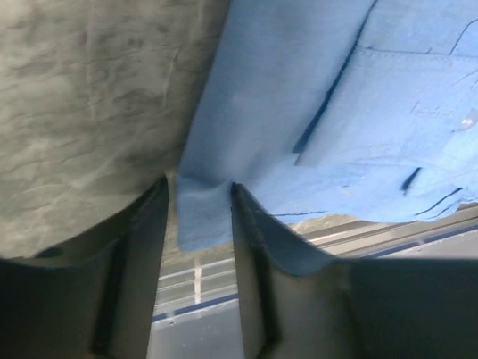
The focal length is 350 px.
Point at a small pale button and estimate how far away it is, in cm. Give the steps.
Pixel: (470, 120)
Edges: (462, 131), (477, 111)
Apparent size = √((477 - 462)² + (131 - 111)²) = 25 px
Actual size ≈ 1.0 cm
Depth = focal length × actual size / apparent size = 350 × 1.0 / 25 = 14.0 cm
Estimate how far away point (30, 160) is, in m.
0.12
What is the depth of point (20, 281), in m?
0.04
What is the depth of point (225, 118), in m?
0.12
